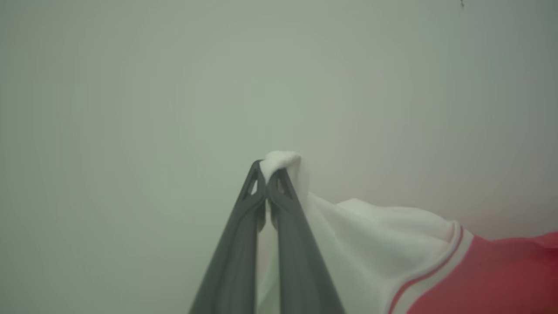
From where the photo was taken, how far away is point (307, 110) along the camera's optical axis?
0.279m

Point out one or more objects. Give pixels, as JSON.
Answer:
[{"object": "white sleeve", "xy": [375, 236]}]

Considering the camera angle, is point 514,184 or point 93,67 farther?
point 93,67

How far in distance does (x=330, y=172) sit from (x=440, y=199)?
0.119 m

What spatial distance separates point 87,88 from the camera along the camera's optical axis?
0.250m

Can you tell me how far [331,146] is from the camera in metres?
0.265

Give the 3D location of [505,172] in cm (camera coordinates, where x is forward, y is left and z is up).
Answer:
(21.9, -24.4, -2.4)

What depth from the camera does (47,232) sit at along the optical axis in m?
0.241

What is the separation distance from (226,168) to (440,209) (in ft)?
0.780

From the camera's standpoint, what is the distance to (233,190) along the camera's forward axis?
23.9 centimetres

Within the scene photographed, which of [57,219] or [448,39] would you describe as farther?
[448,39]

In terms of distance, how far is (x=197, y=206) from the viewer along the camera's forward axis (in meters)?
0.234

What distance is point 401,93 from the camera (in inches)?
11.00

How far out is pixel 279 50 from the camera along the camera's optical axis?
28.0 cm

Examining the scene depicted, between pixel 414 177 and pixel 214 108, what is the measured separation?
24.1 cm

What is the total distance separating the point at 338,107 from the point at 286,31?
0.122 metres

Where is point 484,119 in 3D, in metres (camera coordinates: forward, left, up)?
(0.239, -0.239, 0.035)
